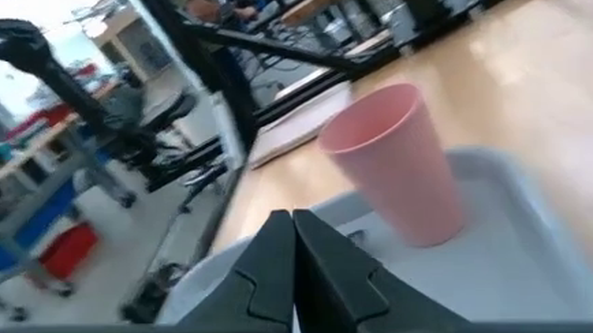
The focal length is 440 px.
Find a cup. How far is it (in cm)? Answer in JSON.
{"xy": [394, 175], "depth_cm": 29.8}
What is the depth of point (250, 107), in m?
0.836
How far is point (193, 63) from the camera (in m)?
0.796
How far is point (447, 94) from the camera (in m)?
0.515
